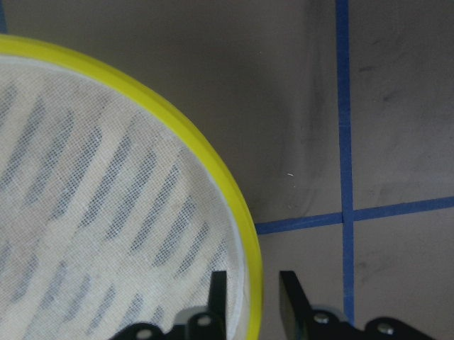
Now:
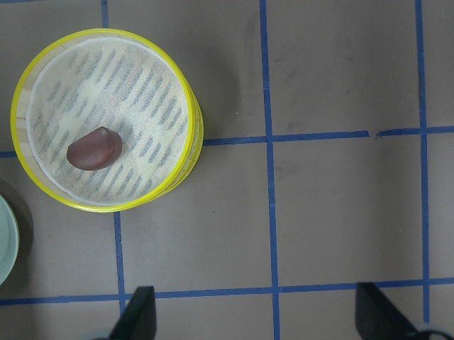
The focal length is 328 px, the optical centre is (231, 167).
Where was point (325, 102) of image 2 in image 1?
[443, 145]
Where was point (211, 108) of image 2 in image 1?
[240, 168]
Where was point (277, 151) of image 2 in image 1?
[359, 236]
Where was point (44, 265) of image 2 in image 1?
out of view
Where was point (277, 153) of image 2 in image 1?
[360, 240]
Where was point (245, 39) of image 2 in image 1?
[306, 26]
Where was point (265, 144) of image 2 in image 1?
[341, 226]
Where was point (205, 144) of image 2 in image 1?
hidden
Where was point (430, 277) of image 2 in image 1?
out of view
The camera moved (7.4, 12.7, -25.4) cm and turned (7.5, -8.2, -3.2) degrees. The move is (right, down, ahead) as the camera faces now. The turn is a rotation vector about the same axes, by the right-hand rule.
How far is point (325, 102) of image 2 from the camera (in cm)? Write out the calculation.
Match in image 1: (443, 145)
Lens distortion: small
Corrected for the turn = (443, 145) rotated by (-7.5, 8.2, 3.2) degrees = (517, 203)
Parallax in x = 517 − 325 = 192 px
Pixels from centre = 517 − 231 = 286 px
Depth = (focal length × move right − pixels from centre × move ahead) / parallax = (328 × 7.4 − 286 × (-25.4)) / 192 = (2427.2 − (-7264.4)) / 192 = 9691.6 / 192 = 50.5 cm
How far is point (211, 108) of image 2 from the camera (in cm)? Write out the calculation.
Match in image 1: (240, 168)
Lens distortion: small
Corrected for the turn = (240, 168) rotated by (-7.5, 8.2, 3.2) degrees = (287, 213)
Parallax in y = 213 − 108 = 105 px
Pixels from centre = 213 − 167 = 46 px
Depth = (focal length × move down − pixels from centre × move ahead) / parallax = (328 × 12.7 − 46 × (-25.4)) / 105 = (4165.6 − (-1168.4)) / 105 = 5334 / 105 = 50.8 cm
